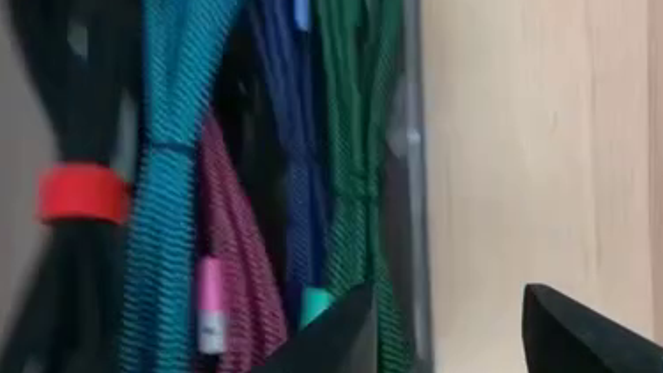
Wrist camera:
Query: Find the true width of the red strap. Tell me briefly.
Result: Maybe 15 mm.
